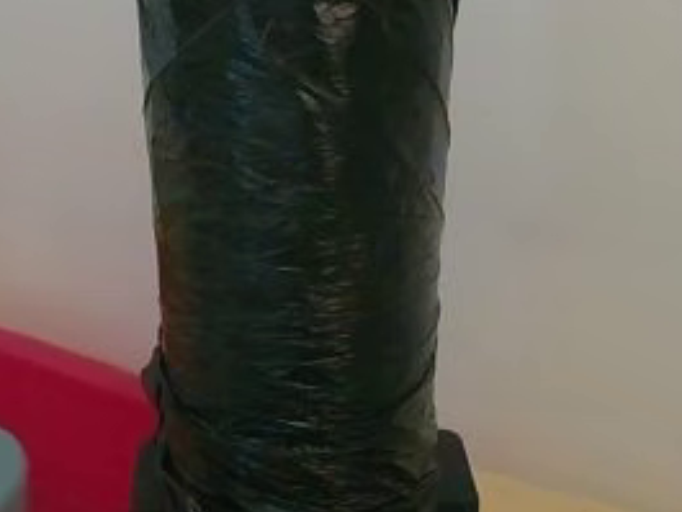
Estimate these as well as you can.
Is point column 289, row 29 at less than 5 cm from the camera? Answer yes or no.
No
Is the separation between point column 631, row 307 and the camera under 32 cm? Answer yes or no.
No
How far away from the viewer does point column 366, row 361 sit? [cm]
14 cm
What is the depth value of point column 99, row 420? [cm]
42 cm
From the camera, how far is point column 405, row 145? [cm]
14 cm
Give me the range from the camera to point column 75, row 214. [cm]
49 cm
